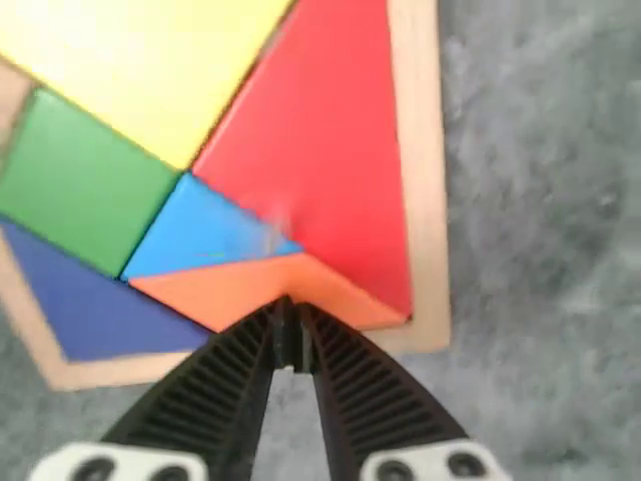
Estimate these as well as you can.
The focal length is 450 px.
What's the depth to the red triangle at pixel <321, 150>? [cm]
About 11.0 centimeters.
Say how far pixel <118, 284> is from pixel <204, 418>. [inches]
About 2.3 inches.
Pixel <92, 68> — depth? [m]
About 0.101 meters.
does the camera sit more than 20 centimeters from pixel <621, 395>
Nope.
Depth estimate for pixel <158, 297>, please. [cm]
About 12.9 centimeters.
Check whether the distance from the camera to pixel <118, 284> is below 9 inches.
Yep.
